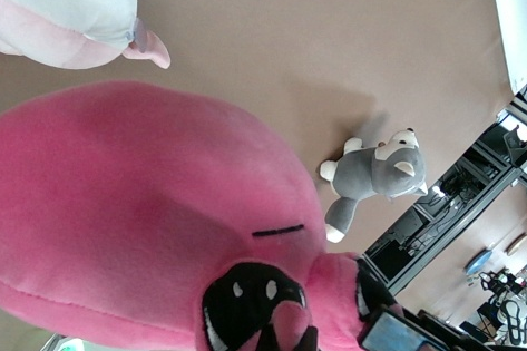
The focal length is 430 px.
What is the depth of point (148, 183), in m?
0.189
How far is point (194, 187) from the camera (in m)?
0.194
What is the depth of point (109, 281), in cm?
18.1
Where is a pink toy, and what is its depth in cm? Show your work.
Pixel: (123, 210)
Edges: (137, 349), (220, 102)
Size in pixels = √((220 − 137)² + (349 − 102)²) = 261 px
Actual size ≈ 12.3 cm
Distance from the camera = focal length × actual size / size in pixels = 430 × 12.3 / 261 = 20.3 cm
